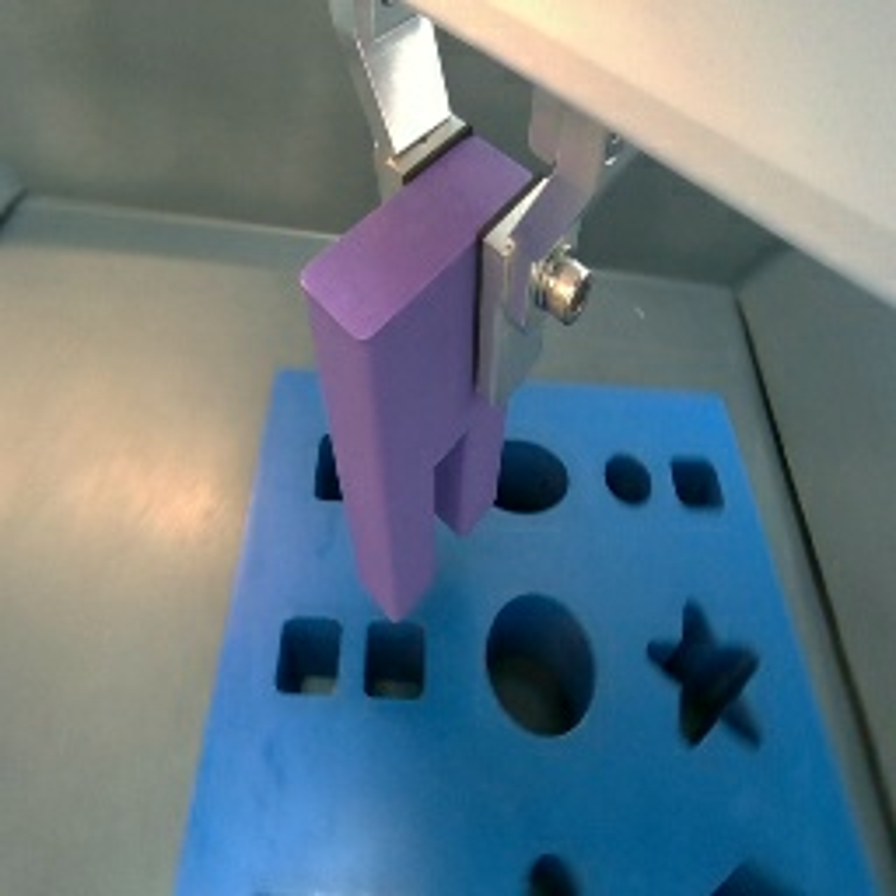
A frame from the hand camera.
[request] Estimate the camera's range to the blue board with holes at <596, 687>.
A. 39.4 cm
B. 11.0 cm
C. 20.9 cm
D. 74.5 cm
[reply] C. 20.9 cm
